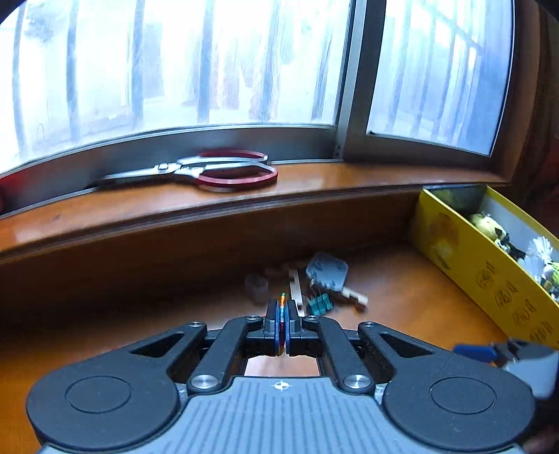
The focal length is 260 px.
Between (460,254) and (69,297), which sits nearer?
(69,297)

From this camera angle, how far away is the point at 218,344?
7.9cm

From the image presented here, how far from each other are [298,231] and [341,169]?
0.133m

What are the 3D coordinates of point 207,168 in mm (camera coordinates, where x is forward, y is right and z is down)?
(280, -86, -84)

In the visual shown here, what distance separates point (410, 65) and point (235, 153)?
504mm

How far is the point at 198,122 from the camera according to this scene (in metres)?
0.399

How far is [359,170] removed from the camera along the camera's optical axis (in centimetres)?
37.2

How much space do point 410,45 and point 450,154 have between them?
0.962 ft

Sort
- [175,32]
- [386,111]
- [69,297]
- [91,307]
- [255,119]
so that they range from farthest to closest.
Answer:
[386,111] > [255,119] > [175,32] > [91,307] > [69,297]

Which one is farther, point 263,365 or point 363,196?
point 363,196

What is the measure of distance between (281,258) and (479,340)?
0.917 ft

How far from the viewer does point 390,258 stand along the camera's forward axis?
35.9cm

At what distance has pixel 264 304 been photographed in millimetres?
273

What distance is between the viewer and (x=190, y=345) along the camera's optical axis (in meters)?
0.078

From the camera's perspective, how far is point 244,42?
341 millimetres

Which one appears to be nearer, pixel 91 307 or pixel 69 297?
pixel 69 297

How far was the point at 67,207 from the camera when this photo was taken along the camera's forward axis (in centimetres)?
21.9

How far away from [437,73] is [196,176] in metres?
0.696

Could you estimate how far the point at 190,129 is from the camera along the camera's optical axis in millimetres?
316

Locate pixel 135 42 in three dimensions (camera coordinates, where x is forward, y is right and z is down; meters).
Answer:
(0.268, -0.233, -0.317)

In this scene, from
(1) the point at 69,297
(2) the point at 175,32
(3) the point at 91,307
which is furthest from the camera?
(2) the point at 175,32

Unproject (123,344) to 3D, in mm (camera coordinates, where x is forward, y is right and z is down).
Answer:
(207, -156, 99)

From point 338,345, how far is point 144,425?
0.202ft
